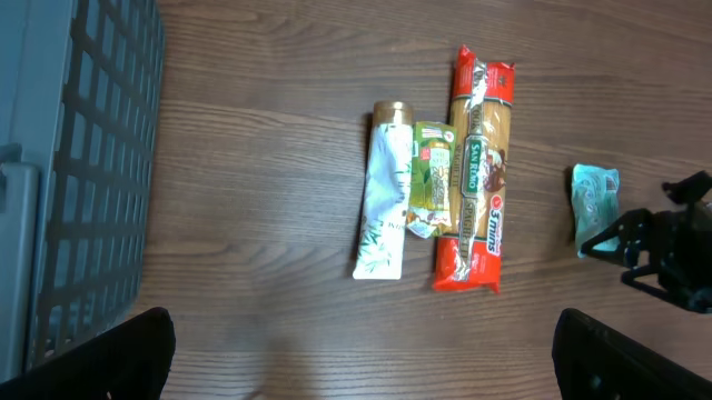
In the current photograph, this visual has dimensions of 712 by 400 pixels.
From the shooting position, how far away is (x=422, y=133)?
0.43 metres

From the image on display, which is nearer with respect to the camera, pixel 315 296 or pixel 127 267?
pixel 127 267

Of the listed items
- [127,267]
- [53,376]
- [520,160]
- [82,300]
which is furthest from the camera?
[520,160]

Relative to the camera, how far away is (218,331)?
1.340ft

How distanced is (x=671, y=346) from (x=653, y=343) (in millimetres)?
32

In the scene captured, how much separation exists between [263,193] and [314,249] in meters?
0.09

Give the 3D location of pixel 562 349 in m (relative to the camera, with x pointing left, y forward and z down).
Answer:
(-0.050, 0.087, 0.036)

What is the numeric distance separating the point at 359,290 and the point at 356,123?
210 millimetres

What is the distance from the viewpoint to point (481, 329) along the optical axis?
47.6cm

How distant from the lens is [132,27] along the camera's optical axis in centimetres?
27.5

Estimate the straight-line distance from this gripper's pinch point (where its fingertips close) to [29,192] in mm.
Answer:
157

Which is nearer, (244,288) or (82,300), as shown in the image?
(82,300)

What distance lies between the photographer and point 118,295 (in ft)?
0.99

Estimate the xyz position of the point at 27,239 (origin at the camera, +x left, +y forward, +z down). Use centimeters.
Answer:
(14.4, 15.6, 1.7)

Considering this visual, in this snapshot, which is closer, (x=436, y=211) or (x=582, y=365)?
(x=582, y=365)

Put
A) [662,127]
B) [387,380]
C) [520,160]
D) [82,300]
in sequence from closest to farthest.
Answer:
[82,300], [387,380], [520,160], [662,127]

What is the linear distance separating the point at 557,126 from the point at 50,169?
22.57 inches

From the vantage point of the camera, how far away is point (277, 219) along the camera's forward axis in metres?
0.43

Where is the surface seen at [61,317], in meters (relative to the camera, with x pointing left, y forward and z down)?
(0.165, 0.199, 0.065)

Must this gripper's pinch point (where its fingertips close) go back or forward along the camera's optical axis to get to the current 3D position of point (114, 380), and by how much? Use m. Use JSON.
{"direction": "back", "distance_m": 0.020}

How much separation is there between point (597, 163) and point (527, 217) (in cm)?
14.8

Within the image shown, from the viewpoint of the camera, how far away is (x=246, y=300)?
0.42 meters

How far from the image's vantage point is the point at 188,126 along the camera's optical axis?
419 mm

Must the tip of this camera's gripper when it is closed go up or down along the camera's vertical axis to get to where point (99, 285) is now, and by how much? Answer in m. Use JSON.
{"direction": "down", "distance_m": 0.026}

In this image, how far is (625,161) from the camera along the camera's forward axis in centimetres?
54.7

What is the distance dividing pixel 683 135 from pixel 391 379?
1.960ft

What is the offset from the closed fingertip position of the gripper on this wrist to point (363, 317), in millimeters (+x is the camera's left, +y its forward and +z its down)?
(-8, 349, 110)
